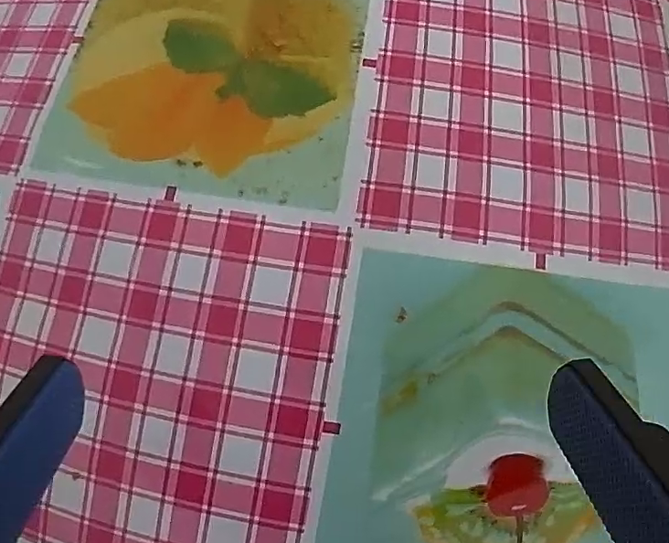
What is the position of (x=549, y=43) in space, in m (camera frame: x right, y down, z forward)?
(0.087, -0.088, 0.198)

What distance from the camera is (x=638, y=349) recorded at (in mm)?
171

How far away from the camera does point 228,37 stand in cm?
19.9

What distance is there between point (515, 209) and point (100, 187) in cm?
14.4

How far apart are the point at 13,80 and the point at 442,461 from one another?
217 mm

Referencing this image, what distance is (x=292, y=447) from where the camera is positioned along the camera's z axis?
0.165 metres

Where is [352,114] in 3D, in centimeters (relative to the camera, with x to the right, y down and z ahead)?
(0.6, -5.4, 19.1)

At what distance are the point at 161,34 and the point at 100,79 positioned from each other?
31 millimetres

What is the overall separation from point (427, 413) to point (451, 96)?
0.110 m

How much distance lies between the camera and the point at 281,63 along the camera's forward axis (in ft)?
0.643

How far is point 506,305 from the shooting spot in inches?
6.88

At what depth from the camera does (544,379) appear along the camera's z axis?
0.555ft

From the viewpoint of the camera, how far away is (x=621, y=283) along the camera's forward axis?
176 mm

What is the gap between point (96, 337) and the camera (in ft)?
0.567

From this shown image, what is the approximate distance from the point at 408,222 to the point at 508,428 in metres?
0.074

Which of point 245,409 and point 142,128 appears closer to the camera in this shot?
point 245,409

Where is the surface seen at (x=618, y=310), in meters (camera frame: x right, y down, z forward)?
(0.096, 0.016, 0.174)

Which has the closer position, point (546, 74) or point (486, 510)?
point (486, 510)

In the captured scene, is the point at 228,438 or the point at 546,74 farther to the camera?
the point at 546,74

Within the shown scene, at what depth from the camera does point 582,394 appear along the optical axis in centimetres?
9.7

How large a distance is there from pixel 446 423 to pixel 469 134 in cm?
9.8
